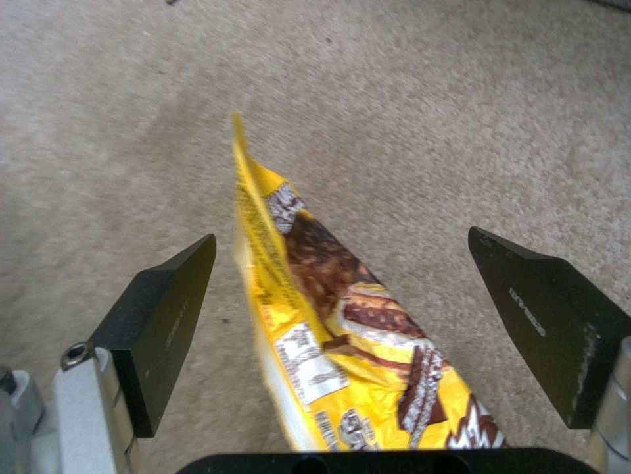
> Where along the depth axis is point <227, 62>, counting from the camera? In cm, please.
Roughly 29.9 centimetres.
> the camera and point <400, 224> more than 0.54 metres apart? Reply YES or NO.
NO
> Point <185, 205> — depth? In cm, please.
Around 25.4 centimetres.
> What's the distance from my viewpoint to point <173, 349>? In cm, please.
The camera is 9.4 centimetres from point <173, 349>.
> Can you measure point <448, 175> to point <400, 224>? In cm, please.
approx 4.8 centimetres
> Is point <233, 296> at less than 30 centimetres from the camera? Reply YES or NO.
YES
